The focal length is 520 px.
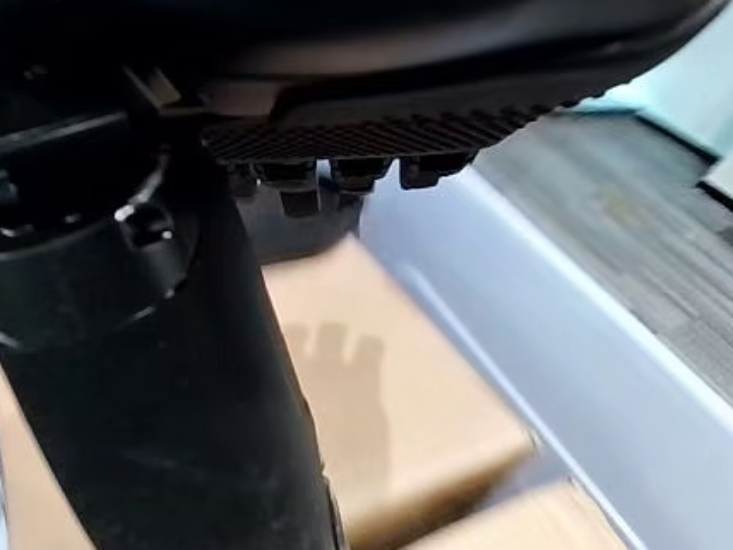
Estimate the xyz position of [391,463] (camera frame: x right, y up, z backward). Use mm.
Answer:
(13, -99, -273)

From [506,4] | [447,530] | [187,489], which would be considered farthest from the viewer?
[447,530]

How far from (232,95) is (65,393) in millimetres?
42

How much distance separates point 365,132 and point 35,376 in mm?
50

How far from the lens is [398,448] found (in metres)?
0.28

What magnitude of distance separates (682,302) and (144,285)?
1.28m

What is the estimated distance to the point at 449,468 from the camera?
28.2 centimetres

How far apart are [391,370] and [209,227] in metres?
0.26

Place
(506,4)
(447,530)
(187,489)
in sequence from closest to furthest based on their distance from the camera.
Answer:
1. (506,4)
2. (187,489)
3. (447,530)

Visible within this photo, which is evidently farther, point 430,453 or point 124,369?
point 430,453

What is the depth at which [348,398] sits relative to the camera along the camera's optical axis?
0.963 feet

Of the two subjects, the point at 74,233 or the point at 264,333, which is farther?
the point at 264,333

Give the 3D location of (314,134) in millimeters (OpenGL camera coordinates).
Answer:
(-7, 17, -64)

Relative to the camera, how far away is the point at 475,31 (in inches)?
2.00

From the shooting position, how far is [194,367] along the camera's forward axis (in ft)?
0.22

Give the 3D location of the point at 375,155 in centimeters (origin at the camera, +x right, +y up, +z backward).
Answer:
(0.1, 1.7, -7.4)

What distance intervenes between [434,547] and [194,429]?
0.725 ft

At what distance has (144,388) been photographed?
0.209 feet

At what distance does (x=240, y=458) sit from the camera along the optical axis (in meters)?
0.07

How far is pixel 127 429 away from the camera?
65 millimetres

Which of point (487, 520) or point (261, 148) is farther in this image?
point (487, 520)

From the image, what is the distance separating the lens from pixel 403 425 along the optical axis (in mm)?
291
